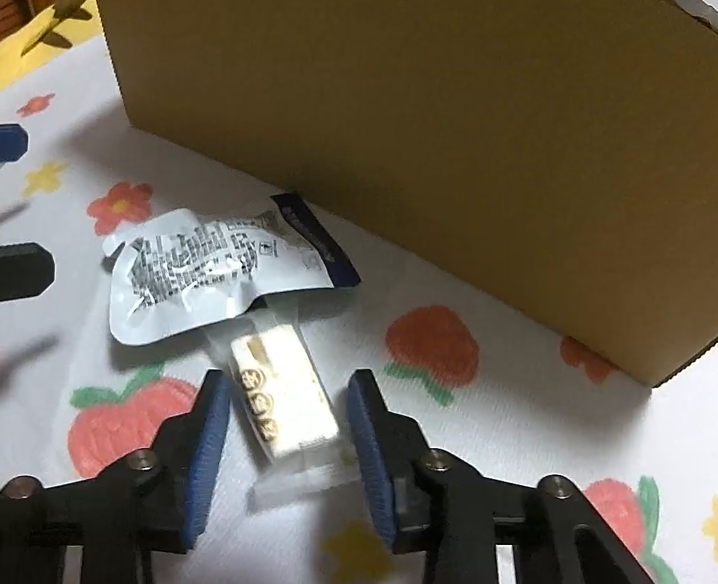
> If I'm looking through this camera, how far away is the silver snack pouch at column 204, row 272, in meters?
About 0.125 meters
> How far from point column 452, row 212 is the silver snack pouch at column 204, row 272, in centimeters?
About 8.6 centimeters
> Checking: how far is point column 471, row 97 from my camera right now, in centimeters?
About 10.2 centimeters
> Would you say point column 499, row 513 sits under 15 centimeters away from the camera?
Yes
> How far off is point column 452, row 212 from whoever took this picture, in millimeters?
About 139 millimeters
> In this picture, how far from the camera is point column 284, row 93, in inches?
About 5.3 inches
